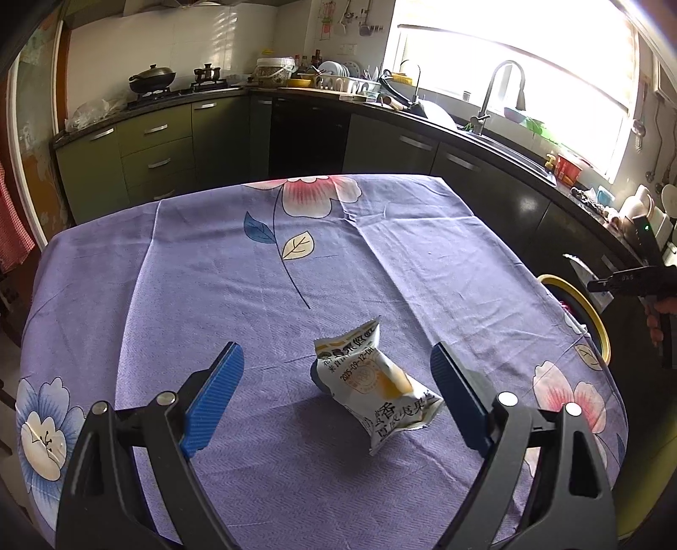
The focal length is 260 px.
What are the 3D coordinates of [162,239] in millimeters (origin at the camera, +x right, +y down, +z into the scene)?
(-193, -42, 240)

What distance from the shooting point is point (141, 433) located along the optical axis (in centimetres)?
5.3

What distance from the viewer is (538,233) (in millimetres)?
606

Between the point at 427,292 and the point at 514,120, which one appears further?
the point at 514,120

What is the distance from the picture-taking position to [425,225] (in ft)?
1.115

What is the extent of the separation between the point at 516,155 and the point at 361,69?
1084 mm

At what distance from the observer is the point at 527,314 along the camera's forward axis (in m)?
0.242

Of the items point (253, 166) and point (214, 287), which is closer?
point (214, 287)

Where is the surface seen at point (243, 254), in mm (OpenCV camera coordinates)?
(-93, -23, 248)

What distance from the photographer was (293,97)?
1.061 metres

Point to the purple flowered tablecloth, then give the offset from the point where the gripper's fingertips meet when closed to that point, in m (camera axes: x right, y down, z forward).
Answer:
(212,275), offset (-0.114, -0.037, 0.092)

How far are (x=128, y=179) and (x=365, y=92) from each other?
1.451 metres

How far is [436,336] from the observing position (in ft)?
0.677

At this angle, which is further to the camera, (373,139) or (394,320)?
(373,139)

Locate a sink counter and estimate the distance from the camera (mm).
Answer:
[486,134], 997 mm

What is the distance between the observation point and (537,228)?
603mm

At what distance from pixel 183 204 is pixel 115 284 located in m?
0.129

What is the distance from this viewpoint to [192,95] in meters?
1.061

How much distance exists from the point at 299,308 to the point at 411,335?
3.71 inches
